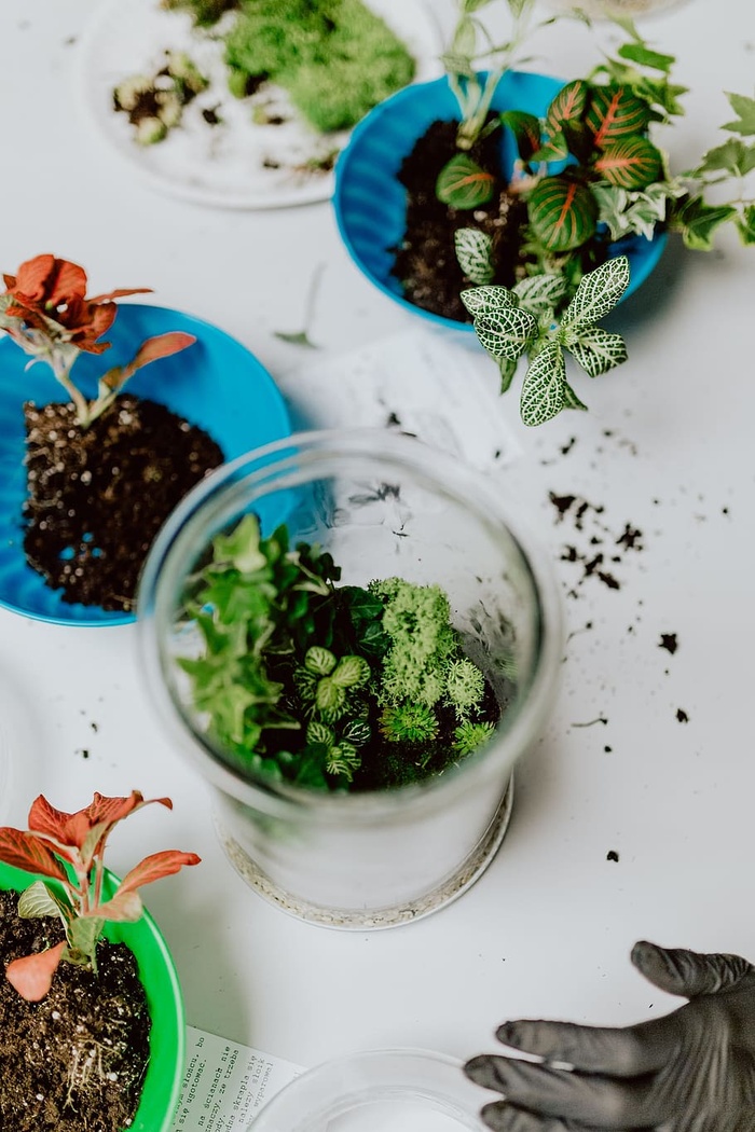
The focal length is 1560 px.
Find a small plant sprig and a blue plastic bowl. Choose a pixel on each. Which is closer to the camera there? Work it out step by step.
Small plant sprig: at (549, 335), depth ≈ 68.3 cm
Blue plastic bowl: at (387, 196), depth ≈ 75.8 cm
Comparison: 68.3 < 75.8
Closer to the camera: small plant sprig
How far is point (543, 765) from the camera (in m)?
0.680
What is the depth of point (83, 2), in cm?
82.0
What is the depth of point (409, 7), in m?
0.793
